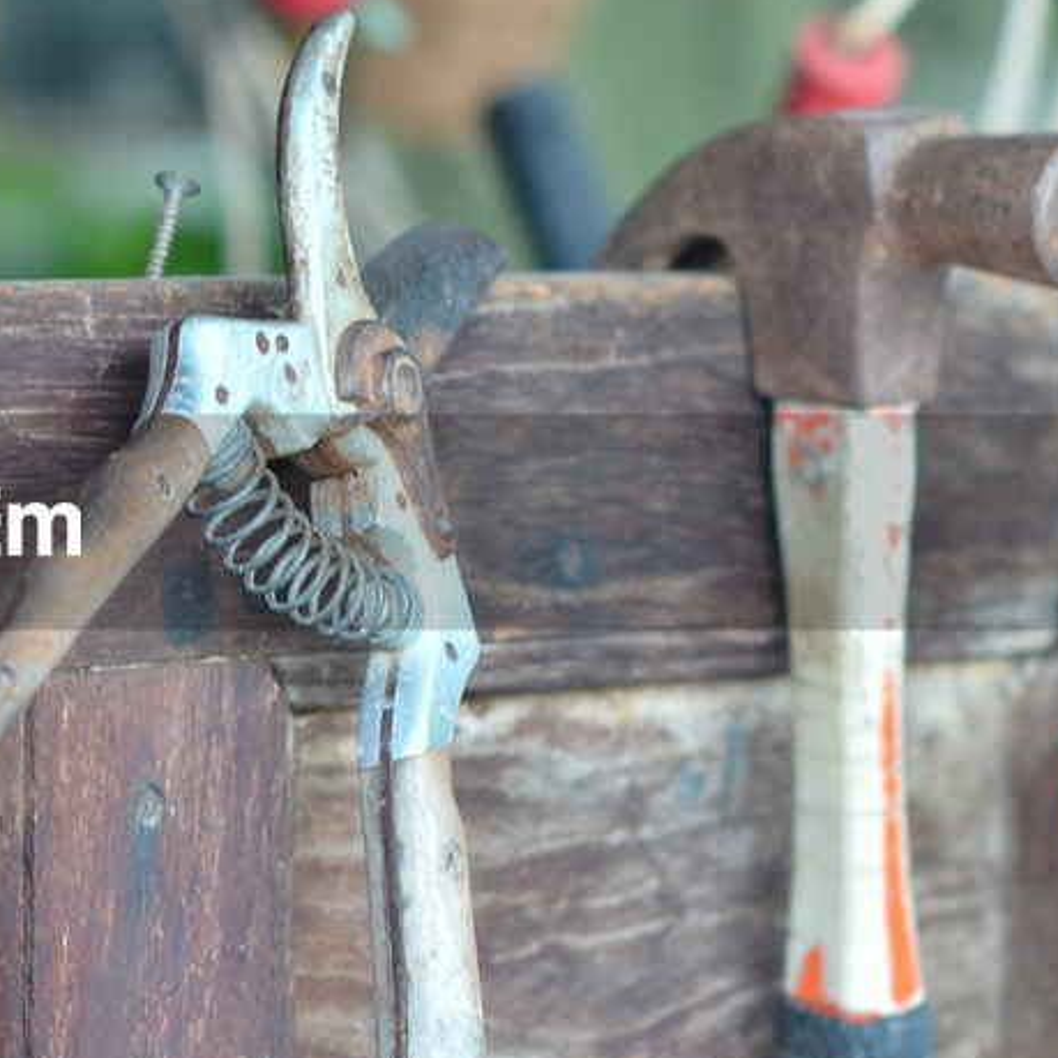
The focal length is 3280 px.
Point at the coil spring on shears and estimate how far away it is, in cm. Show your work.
Position in the image: (303, 563)
Endpoints: (197, 492), (406, 632)
Span in pixels = √((406 − 197)² + (632 − 492)²) = 252 px
True span ≈ 4.0 cm
Depth = focal length × true span ÷ span in pixels = 3280 × 4.0 ÷ 252 = 52.1 cm
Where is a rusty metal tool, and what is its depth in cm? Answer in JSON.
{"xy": [330, 591], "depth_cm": 52.0}
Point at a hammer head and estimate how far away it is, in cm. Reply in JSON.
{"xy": [879, 236], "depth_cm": 58.9}
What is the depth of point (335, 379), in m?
0.52
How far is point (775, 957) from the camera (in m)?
0.63
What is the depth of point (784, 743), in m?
0.63
